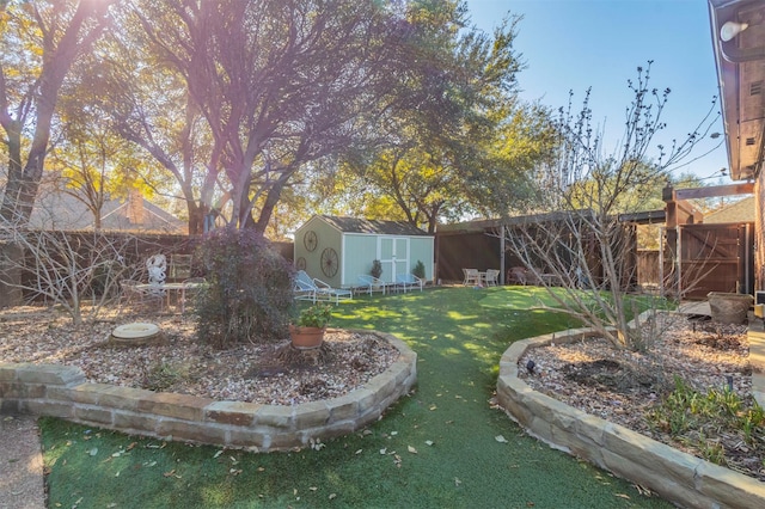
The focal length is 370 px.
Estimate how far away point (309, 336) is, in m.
3.582
